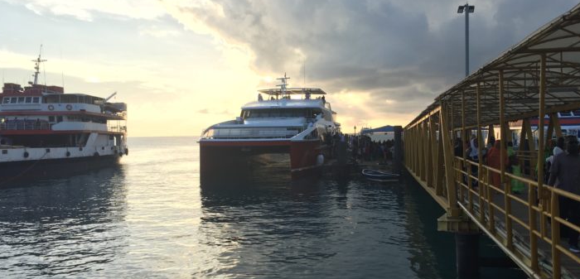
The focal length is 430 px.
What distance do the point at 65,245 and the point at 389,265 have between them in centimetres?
1043

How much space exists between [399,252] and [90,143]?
41187 mm

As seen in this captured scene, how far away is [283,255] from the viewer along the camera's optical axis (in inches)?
491

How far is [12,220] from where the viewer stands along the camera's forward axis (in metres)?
18.7

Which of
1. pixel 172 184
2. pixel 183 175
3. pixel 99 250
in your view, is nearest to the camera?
pixel 99 250

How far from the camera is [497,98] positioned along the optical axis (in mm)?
12715

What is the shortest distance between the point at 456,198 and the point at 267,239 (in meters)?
6.16

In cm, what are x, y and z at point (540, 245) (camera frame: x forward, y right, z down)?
(707, 410, 173)

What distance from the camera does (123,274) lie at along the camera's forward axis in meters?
11.2

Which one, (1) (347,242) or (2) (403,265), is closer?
(2) (403,265)

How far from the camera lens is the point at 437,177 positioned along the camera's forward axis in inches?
506

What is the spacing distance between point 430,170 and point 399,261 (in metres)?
5.10

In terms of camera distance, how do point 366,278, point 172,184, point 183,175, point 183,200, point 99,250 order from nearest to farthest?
point 366,278 < point 99,250 < point 183,200 < point 172,184 < point 183,175

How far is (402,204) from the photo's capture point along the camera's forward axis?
2123cm

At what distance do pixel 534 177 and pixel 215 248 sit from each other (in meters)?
11.2

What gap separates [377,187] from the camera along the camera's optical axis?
27.1m

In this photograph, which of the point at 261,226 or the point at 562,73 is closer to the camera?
the point at 562,73

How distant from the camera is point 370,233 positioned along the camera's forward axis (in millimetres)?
15043

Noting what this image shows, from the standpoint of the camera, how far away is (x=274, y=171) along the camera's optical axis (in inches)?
1563

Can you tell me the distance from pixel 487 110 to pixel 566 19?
13.1 metres

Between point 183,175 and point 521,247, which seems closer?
point 521,247

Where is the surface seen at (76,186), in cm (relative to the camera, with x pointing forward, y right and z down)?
(3080, -1533, 339)

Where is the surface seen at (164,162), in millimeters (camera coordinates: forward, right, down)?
(66615, -19477, 3600)
